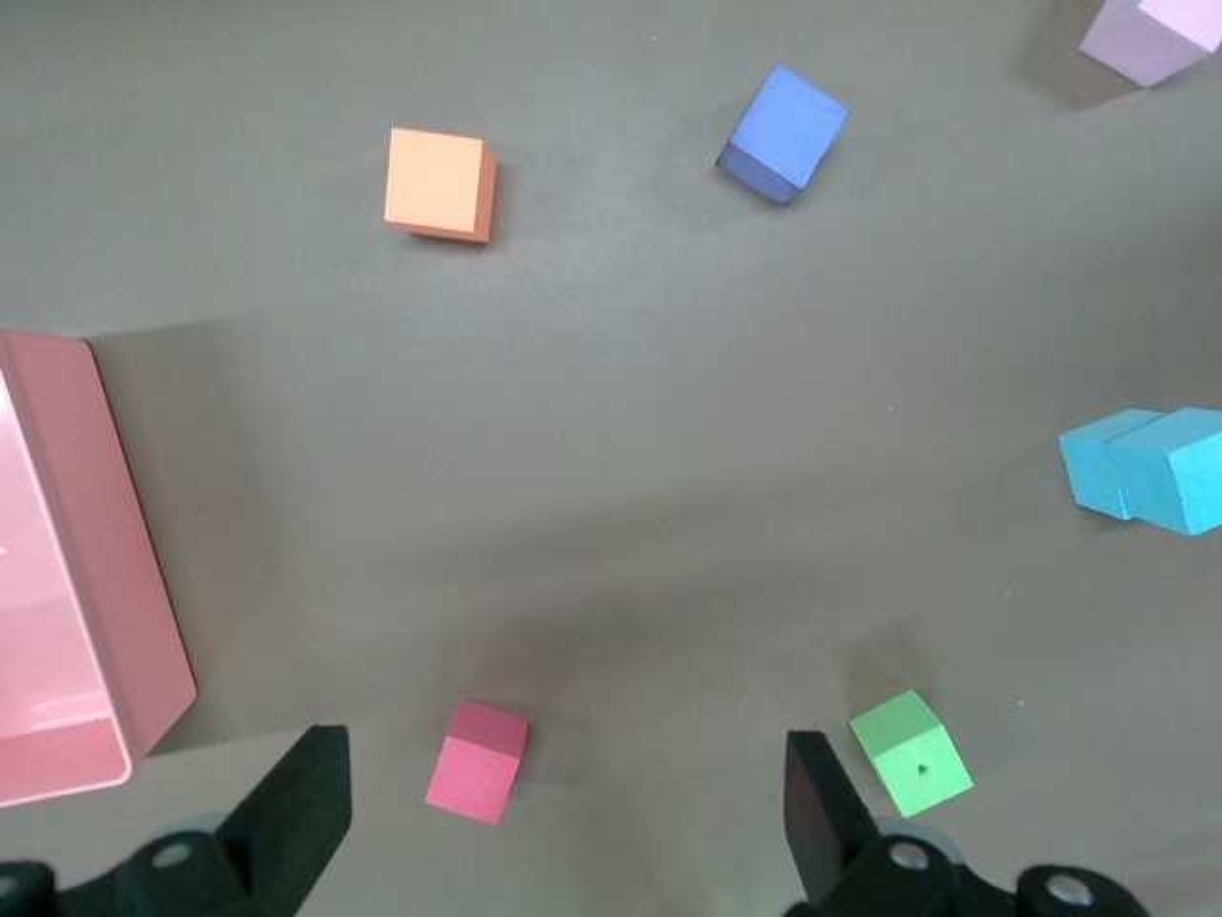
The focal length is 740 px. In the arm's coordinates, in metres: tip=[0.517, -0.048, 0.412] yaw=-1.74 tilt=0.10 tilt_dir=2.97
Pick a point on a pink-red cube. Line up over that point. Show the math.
Pink-red cube: at (485, 740)
Where the gripper would land: (604, 445)
Gap right in the image: about -0.093 m
Gap up in the image: about -0.219 m
Image right, in the arm's axes = (cos(yaw), sin(yaw)) = (cos(-1.74), sin(-1.74)) = (-0.168, -0.986)
Image up, in the arm's axes = (-sin(yaw), cos(yaw)) = (0.986, -0.168)
Move = gap right * image right + gap up * image up = -0.093 * (-0.168, -0.986) + (-0.219) * (0.986, -0.168) = (-0.200, 0.128) m
Target = tip + move = (0.517, -0.048) + (-0.200, 0.128) = (0.317, 0.080) m
Length of the move = sqrt((-0.200)^2 + 0.128^2) = 0.237 m
Lined up already (within 0.02 m)? 0.237 >= 0.02, so no
